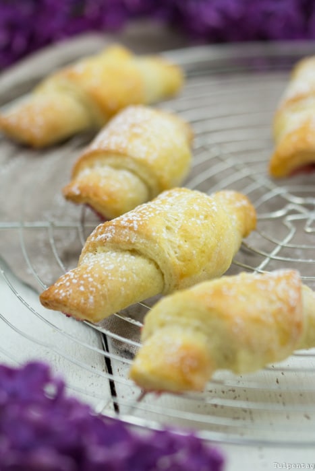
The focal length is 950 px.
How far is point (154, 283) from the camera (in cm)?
39.0
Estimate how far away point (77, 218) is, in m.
0.477
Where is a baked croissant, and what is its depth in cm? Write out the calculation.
Location: (153, 252)
Edge pixels: (44, 305), (252, 206)
Span in pixels = √((252 − 44)² + (305 − 206)²) = 230 px
Actual span ≈ 9.5 cm
Distance from the camera = focal length × actual span ÷ span in pixels = 950 × 9.5 ÷ 230 = 39.2 cm
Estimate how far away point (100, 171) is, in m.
0.455
